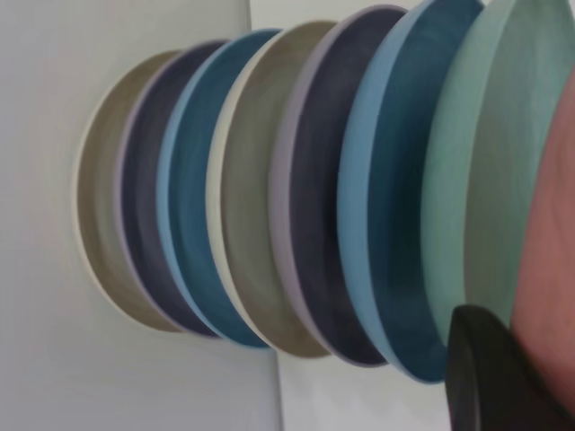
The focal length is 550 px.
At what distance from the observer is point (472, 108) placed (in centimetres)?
19.8

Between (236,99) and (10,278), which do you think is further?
(10,278)

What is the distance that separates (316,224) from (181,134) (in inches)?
3.33

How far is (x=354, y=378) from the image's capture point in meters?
0.47

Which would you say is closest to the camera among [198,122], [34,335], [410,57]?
[410,57]

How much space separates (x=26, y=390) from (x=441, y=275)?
259 millimetres

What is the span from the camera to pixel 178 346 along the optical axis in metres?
0.41

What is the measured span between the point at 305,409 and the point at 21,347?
0.881ft

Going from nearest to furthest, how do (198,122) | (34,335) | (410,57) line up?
(410,57) → (198,122) → (34,335)

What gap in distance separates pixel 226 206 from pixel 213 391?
245 mm

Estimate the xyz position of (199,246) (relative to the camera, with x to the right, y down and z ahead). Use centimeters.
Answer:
(-4.8, 1.3, 27.9)

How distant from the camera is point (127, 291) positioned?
326mm

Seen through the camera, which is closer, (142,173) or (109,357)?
(142,173)

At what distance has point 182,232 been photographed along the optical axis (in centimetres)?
27.7

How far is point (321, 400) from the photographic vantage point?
19.50 inches

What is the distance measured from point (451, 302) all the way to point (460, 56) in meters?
0.10

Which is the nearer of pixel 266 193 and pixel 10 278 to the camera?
pixel 266 193

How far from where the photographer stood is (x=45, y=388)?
13.33 inches

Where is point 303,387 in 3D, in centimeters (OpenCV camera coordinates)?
(0.9, 15.1, 50.4)

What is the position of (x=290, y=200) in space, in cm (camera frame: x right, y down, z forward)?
(-0.1, -0.9, 23.4)

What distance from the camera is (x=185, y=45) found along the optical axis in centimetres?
40.6

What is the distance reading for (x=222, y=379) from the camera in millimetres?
458

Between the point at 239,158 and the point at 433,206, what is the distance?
0.10m
